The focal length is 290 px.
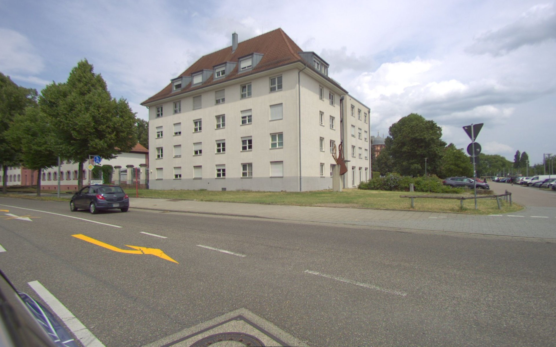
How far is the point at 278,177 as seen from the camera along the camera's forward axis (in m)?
27.6

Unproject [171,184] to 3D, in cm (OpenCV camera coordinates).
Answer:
(-1294, 154, 3664)

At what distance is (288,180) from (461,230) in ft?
62.4

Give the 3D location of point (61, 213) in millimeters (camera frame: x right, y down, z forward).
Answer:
(-11324, 2124, 15413)

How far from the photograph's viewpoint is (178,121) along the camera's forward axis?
36.1 m

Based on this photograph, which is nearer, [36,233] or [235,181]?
[36,233]

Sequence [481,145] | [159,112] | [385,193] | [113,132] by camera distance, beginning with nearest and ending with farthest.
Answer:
[481,145] < [113,132] < [385,193] < [159,112]

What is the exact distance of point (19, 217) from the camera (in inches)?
512

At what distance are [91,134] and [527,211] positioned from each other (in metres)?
27.3

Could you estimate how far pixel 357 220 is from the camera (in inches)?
424

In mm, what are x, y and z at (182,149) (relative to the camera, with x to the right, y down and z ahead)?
(-11232, -2750, 35563)

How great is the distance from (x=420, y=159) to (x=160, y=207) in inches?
2817

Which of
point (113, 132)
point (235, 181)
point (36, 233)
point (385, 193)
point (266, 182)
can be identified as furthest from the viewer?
point (235, 181)

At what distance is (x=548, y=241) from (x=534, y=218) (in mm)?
4161

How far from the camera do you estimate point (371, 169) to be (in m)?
45.7

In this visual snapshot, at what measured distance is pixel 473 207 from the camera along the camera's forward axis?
13.7 metres

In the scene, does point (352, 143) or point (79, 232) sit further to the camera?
point (352, 143)

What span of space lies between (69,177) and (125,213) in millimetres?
49515

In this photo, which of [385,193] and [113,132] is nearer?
[113,132]

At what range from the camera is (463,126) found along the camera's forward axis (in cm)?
1288

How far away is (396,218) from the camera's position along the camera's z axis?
1088 cm

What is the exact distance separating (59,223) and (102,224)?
5.83ft

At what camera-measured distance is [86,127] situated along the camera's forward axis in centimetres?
2140
